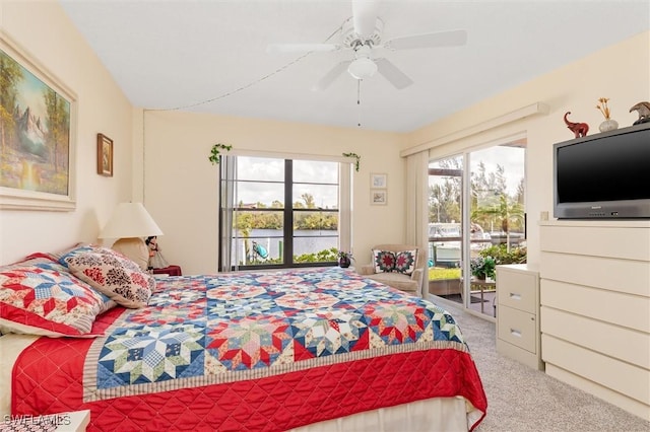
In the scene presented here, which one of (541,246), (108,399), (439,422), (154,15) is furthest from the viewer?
(541,246)

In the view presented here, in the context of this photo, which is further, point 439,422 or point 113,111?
point 113,111

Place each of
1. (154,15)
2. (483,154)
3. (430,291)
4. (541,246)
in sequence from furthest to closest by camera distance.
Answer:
(430,291)
(483,154)
(541,246)
(154,15)

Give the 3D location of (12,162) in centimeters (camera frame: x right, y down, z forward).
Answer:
(-152, -26, 166)

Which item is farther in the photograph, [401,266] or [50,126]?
[401,266]

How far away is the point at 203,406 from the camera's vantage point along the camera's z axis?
4.58 feet

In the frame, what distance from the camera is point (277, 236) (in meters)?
4.94

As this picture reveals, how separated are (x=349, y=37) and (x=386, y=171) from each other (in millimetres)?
3154

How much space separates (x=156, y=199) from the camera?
425cm

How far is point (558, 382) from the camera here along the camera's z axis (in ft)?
8.17

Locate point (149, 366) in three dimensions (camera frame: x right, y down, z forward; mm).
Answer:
(-704, 606, 1364)

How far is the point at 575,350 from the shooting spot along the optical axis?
2404mm

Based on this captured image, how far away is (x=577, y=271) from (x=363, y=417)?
6.15 ft

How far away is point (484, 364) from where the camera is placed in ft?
9.20

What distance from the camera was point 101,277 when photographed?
181 cm

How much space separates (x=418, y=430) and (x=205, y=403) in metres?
1.10

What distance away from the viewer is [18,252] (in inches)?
67.9

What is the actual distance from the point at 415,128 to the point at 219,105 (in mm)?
2812

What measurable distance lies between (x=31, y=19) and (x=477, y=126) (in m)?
3.89

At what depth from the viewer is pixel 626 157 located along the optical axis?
2.28m

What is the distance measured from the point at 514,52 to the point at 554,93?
716mm

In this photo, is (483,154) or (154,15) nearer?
(154,15)

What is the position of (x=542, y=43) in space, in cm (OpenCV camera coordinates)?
(168, -133, 261)
